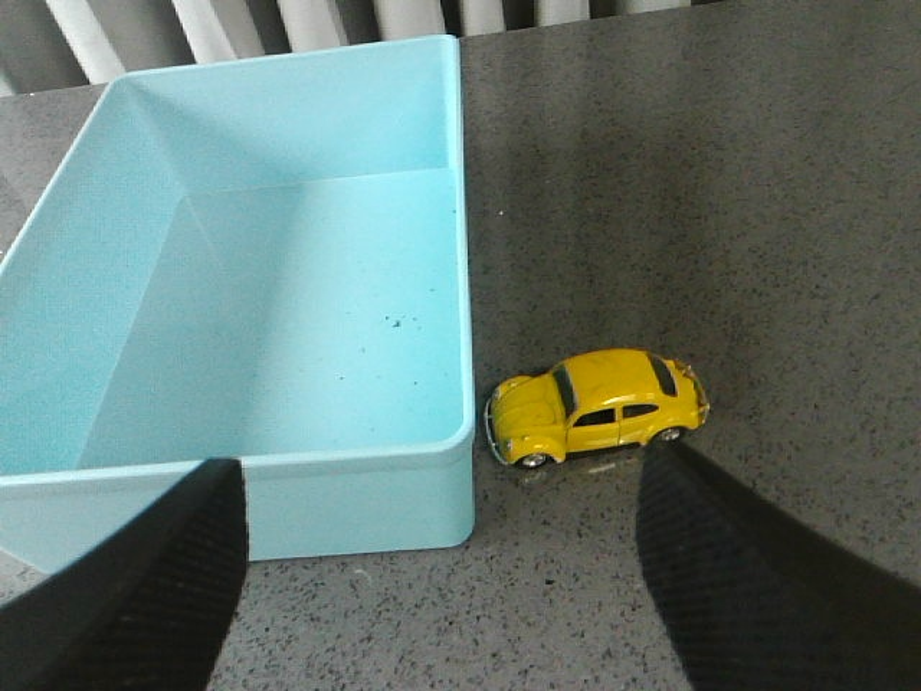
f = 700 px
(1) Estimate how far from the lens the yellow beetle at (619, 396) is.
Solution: 34 centimetres
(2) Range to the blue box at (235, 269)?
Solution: 49 centimetres
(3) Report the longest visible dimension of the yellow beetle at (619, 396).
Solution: 11 centimetres
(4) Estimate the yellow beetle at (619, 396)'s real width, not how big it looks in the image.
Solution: 5 centimetres
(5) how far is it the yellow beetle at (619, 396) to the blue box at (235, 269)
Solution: 28 centimetres
